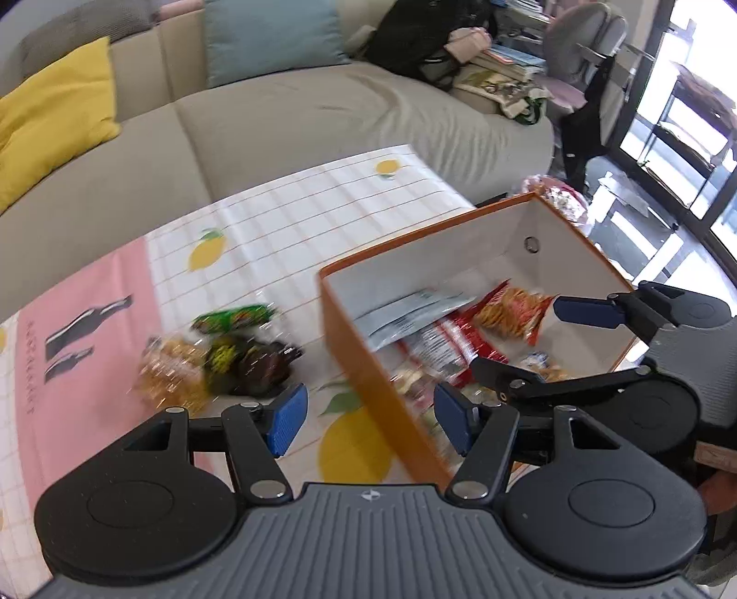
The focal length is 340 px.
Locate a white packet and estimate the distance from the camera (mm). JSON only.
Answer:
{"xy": [410, 314], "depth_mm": 363}

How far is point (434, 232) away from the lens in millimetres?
330

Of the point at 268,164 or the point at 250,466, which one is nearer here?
the point at 250,466

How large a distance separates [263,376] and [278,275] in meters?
0.153

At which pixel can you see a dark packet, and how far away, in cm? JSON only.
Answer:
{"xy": [258, 364], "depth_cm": 32.0}

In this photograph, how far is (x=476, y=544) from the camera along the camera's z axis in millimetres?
45

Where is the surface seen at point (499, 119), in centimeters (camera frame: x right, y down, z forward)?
(36.4, -52.8, 81.3)

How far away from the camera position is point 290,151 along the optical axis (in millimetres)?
591

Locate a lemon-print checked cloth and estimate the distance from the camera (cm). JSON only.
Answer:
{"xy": [323, 208], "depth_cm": 50.2}

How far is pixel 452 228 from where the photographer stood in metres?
0.342

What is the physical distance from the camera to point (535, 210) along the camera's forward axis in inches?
15.34

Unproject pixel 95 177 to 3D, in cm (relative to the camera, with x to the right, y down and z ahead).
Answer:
(-59.8, -28.4, 52.8)

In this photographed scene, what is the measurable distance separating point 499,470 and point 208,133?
80.1cm

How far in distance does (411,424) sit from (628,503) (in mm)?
182

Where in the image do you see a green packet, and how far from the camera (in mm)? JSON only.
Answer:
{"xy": [235, 318], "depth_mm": 339}

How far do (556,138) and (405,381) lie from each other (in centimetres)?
122.6

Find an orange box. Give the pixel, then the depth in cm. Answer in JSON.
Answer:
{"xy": [369, 369], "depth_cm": 25.7}

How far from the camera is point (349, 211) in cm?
50.0

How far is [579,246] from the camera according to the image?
352mm

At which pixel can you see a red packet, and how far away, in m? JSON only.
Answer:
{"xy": [442, 346], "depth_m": 0.349}

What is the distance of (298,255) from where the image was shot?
0.444 meters

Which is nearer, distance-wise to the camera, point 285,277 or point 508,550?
point 508,550

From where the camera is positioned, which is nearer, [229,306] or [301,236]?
[229,306]
